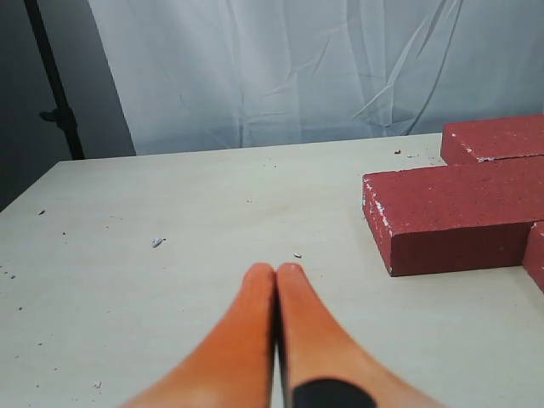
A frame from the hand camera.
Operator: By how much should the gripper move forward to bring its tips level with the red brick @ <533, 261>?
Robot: Roughly 22.5 centimeters.
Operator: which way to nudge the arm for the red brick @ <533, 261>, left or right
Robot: Right.
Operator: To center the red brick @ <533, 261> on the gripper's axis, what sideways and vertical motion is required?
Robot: Right by 23.0 centimeters / down by 12.2 centimeters.
